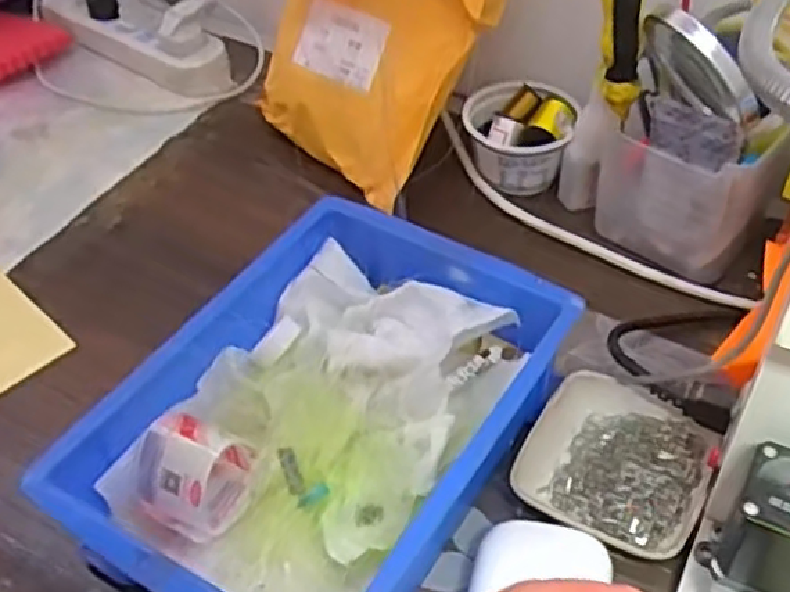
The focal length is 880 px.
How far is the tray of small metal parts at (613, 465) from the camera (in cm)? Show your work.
Edges: (534, 422), (702, 506)
Actual size: about 10.3 cm
Size in the image = sqrt((702 - 534)^2 + (506 - 422)^2) = 188 px
Depth = focal length * actual size / size in the image = 880 * 10.3 / 188 = 48.2 cm
